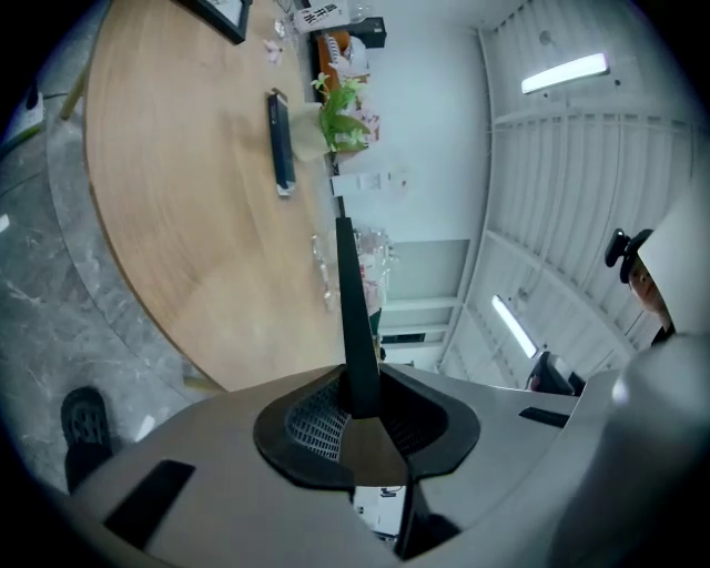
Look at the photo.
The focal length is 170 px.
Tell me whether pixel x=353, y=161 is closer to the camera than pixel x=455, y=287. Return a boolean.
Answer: true
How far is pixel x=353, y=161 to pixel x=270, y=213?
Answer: about 283 cm
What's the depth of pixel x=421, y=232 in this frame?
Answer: about 294 cm
